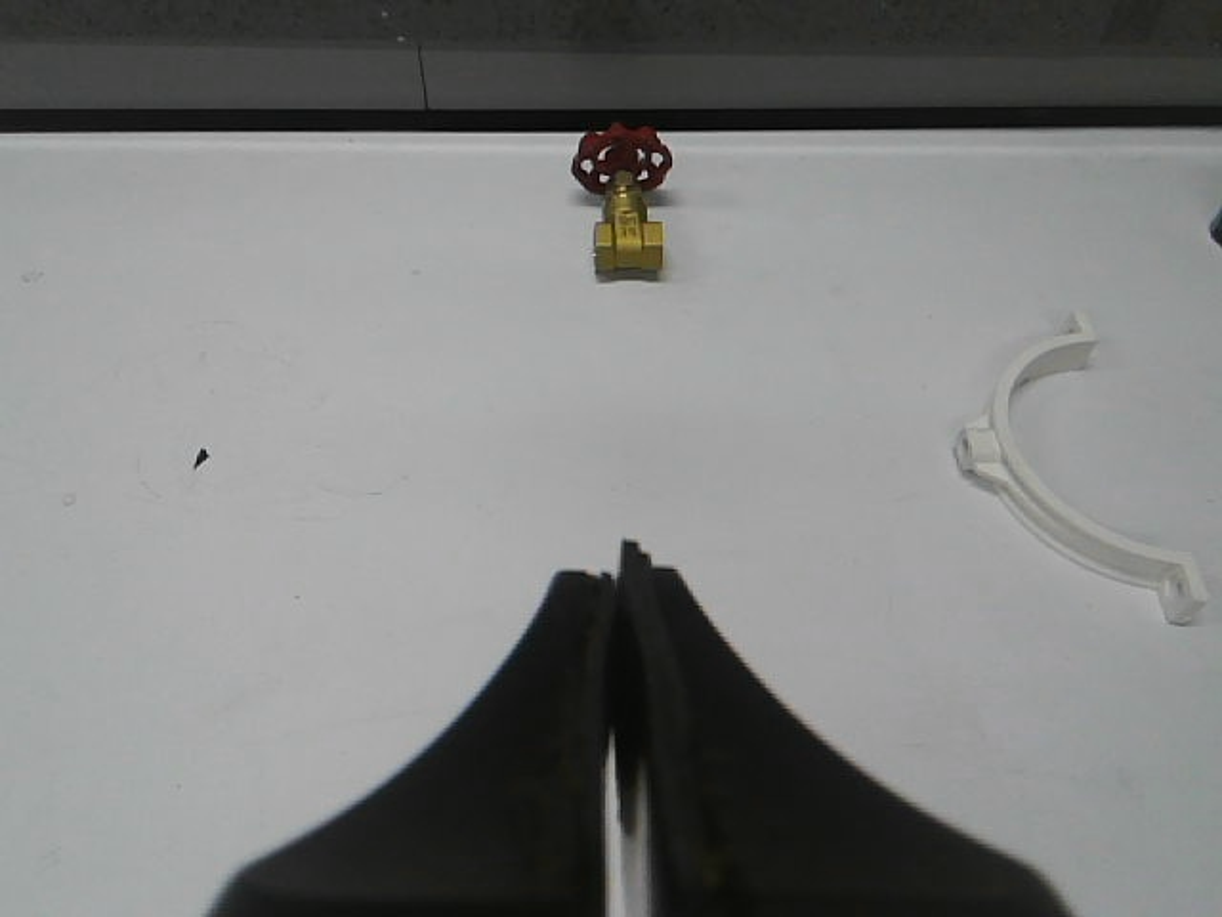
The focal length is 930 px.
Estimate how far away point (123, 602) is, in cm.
35.2
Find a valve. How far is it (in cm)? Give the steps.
Location: (621, 163)
Opposite edges: (621, 125), (621, 270)
Size in pixels = 270 - 125 = 145 px
Real size: about 7.4 cm
Distance = focal length * real size / size in pixels = 930 * 7.4 / 145 = 47.5 cm
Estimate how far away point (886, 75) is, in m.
0.534
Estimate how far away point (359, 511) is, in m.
0.380
